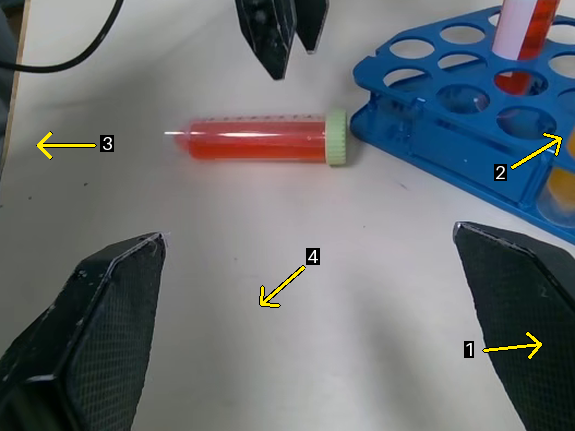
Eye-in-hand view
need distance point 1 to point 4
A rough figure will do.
15 cm
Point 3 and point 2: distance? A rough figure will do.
33 cm
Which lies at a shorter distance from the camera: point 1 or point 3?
point 1
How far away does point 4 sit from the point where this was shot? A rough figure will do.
21 cm
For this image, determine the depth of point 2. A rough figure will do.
22 cm
